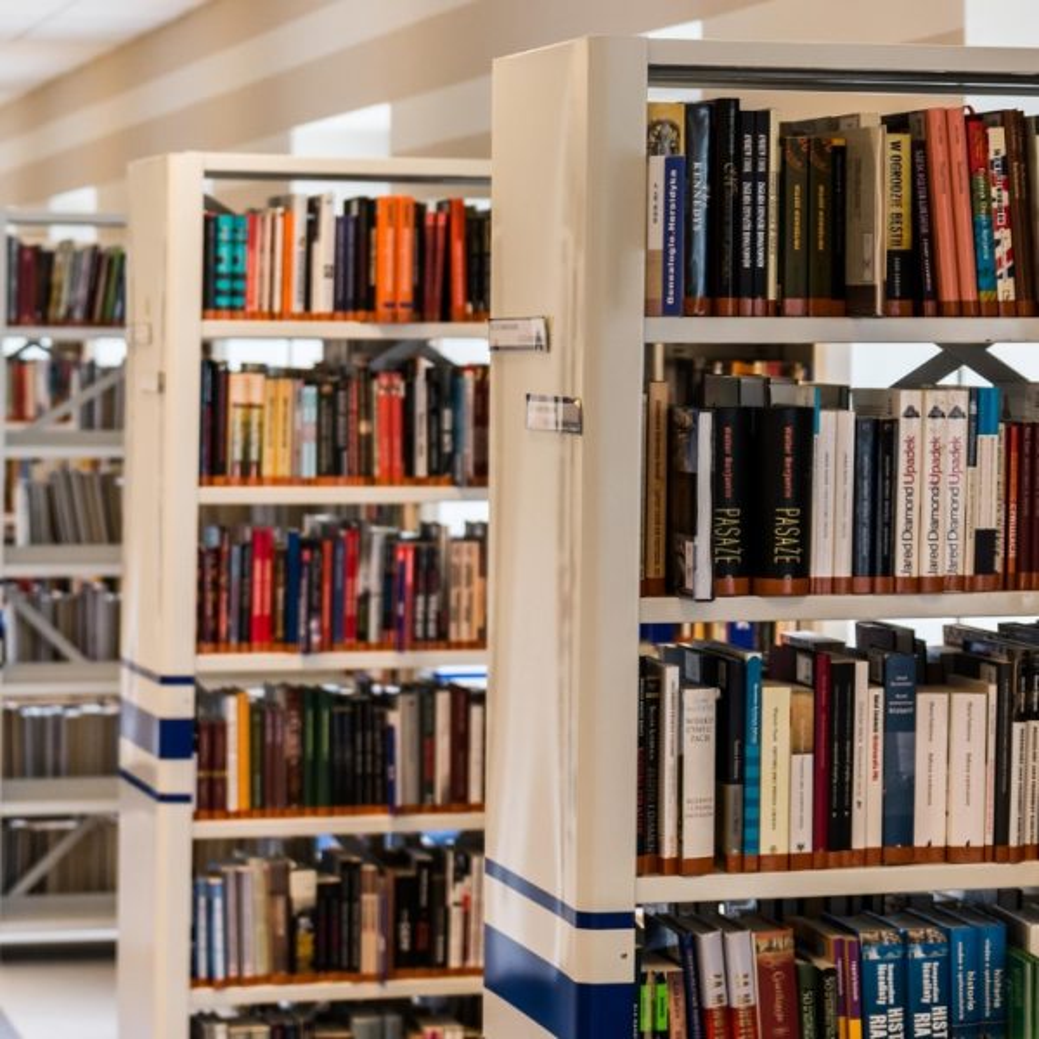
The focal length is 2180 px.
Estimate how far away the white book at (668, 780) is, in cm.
293.0
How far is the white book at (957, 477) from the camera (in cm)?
301.0
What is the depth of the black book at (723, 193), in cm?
291.2
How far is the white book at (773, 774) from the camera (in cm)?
296.7
